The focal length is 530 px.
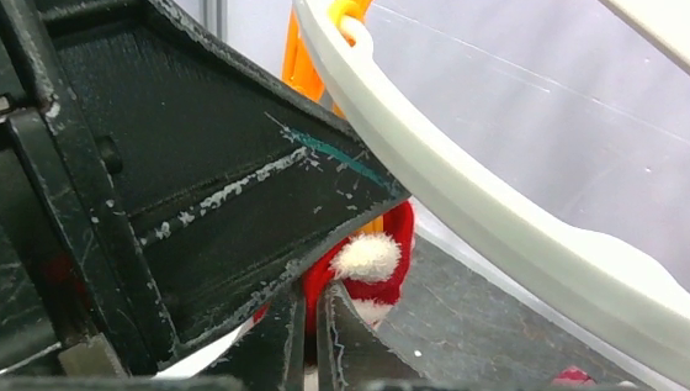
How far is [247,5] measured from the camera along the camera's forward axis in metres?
0.77

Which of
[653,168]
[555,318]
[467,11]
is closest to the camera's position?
[653,168]

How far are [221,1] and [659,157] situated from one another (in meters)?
0.60

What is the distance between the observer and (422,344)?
55.6cm

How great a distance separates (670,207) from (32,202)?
0.56m

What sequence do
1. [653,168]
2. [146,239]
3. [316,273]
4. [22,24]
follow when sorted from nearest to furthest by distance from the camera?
[22,24]
[146,239]
[316,273]
[653,168]

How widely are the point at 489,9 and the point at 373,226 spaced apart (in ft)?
1.52

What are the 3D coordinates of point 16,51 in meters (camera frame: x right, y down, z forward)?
(-0.048, -0.021, 0.077)

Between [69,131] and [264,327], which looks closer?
[69,131]

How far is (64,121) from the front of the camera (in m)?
0.08

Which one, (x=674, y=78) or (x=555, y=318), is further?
(x=555, y=318)

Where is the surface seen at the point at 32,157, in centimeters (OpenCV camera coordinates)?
(-4.6, -0.6, 7.5)

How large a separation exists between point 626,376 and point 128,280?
612mm

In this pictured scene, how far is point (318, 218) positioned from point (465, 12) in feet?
1.64

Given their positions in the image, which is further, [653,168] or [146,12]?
[653,168]

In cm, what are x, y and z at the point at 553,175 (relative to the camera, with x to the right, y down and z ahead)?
(22.0, -2.0, 57.6)

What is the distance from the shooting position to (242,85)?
11.1 centimetres

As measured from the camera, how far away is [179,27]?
95 mm

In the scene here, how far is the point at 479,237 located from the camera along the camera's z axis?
9.2 cm

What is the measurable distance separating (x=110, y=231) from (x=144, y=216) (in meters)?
0.01

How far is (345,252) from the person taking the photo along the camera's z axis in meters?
0.14

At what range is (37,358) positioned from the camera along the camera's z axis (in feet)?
0.25

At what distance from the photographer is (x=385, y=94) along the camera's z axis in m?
0.11
